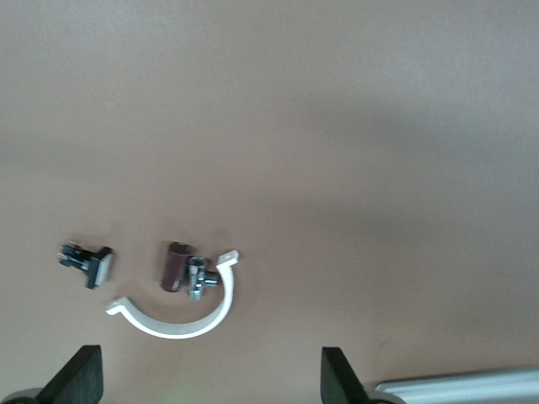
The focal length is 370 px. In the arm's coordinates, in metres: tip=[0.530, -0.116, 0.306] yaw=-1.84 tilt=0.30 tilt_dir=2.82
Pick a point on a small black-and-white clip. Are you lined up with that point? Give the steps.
Small black-and-white clip: pixel (87, 262)
Spot straight below the gripper: (229, 180)
Offset right in the image ≈ -0.187 m
Offset up in the image ≈ -0.102 m
Image right, in the arm's axes = (cos(yaw), sin(yaw)) = (cos(-1.84), sin(-1.84)) = (-0.266, -0.964)
Image up, in the arm's axes = (-sin(yaw), cos(yaw)) = (0.964, -0.266)
Move = offset right × image right + offset up × image up = -0.187 × (-0.266, -0.964) + (-0.102) × (0.964, -0.266) = (-0.049, 0.207) m
Goal = tip + move = (0.530, -0.116) + (-0.049, 0.207) = (0.481, 0.091) m
Length of the move = √((-0.049)² + 0.207²) = 0.213 m
Lined up (within 0.02 m)? 0.213 ≥ 0.02, so no
